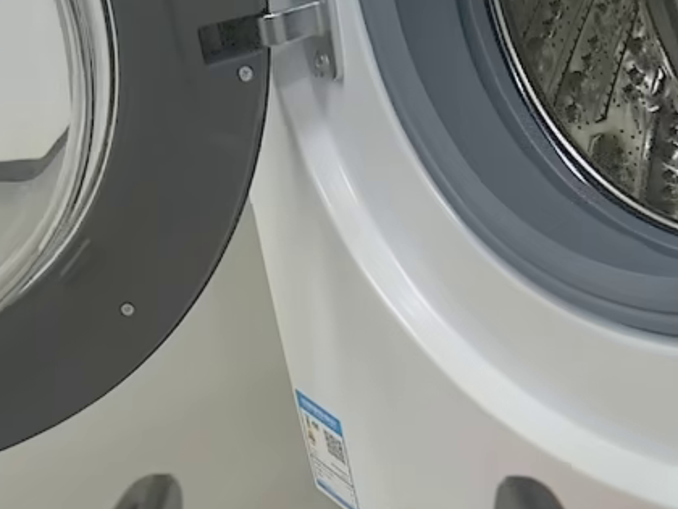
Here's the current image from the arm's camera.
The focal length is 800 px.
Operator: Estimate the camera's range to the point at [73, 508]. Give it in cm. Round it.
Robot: About 71 centimeters from the camera.
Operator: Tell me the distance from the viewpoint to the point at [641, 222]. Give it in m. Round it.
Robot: The camera is 0.39 meters from the point at [641, 222].
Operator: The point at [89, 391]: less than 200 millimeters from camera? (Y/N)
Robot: N
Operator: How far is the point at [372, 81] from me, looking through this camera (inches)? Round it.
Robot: It's about 17 inches away.
